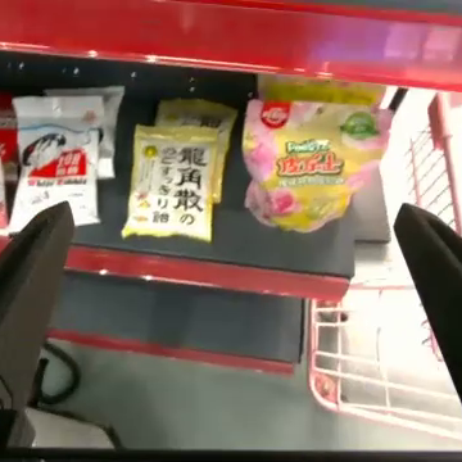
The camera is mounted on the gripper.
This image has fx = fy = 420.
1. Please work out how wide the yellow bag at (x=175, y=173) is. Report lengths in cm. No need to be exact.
~13 cm
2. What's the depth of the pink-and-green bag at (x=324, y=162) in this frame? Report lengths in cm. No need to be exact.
~54 cm
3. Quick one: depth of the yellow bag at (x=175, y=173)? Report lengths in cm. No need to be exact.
~67 cm
